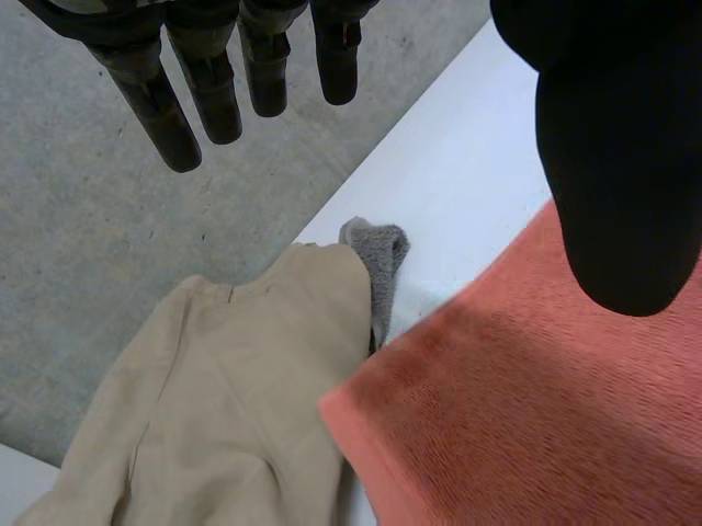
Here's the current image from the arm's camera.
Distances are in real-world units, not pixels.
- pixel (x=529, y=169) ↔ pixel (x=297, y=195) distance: 37.4 cm
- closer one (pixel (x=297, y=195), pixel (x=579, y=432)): pixel (x=579, y=432)
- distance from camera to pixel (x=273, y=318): 31.7 cm
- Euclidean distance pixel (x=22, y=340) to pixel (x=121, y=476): 38.4 cm
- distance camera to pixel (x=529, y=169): 33.7 cm
